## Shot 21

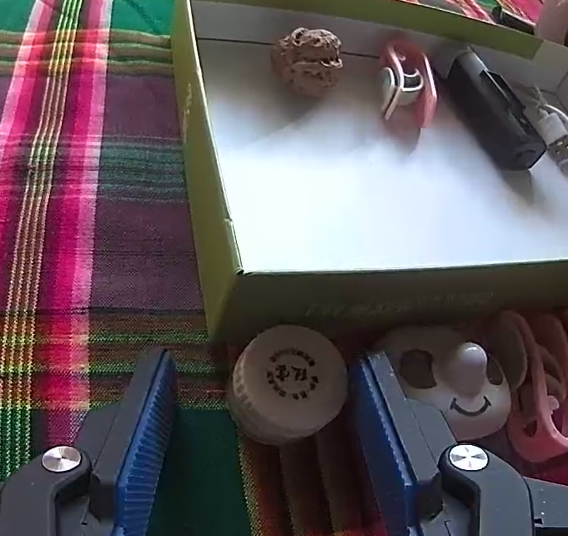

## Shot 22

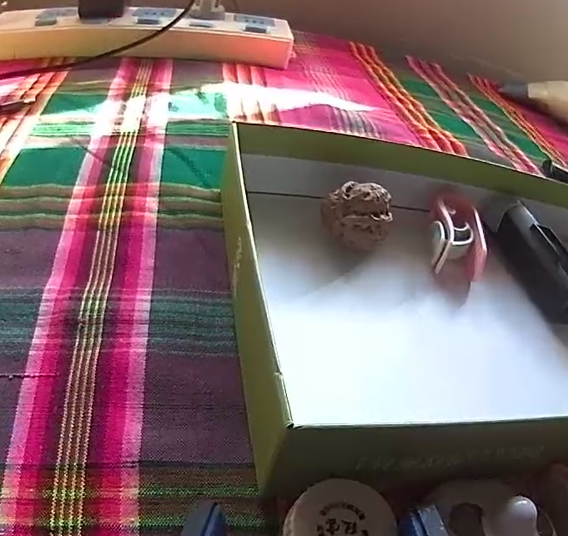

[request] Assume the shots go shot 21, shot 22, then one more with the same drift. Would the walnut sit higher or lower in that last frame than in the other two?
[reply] lower
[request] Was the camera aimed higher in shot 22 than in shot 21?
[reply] yes
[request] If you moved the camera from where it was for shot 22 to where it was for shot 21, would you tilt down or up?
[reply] down
